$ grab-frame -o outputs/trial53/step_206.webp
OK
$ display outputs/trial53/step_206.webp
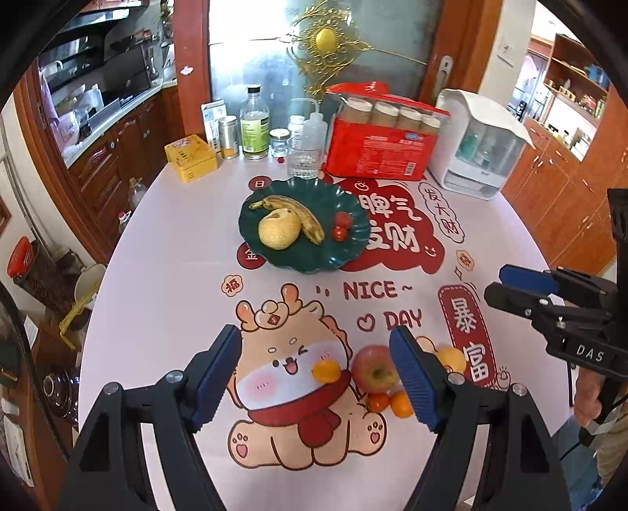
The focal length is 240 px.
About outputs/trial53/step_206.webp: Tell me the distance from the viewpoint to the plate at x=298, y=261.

39 cm

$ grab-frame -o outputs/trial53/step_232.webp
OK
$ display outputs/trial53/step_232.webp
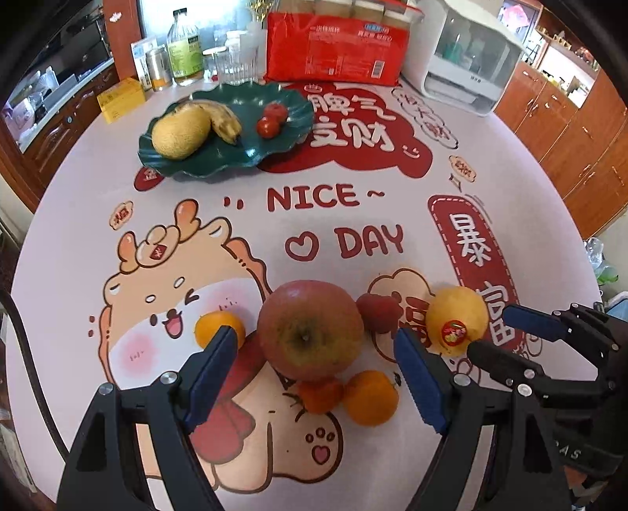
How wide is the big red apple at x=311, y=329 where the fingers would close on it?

6 cm

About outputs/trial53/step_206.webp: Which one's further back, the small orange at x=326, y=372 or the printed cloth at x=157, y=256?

The printed cloth

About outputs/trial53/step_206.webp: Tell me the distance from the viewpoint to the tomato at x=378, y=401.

27 cm

